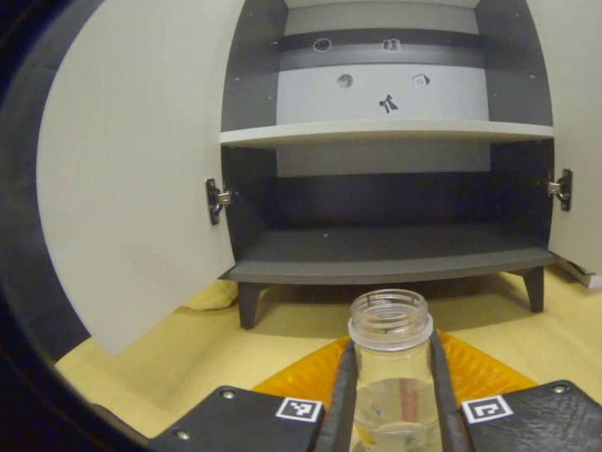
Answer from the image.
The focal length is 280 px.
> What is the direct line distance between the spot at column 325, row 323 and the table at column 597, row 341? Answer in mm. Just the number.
444
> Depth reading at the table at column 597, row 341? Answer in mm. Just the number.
177
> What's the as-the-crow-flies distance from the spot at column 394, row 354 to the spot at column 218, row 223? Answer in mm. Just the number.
307
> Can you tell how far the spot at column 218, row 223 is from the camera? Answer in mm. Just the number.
364
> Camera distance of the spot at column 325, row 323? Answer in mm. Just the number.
436
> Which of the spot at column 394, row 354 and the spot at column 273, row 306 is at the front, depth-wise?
spot at column 394, row 354
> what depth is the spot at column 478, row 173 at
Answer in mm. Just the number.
507
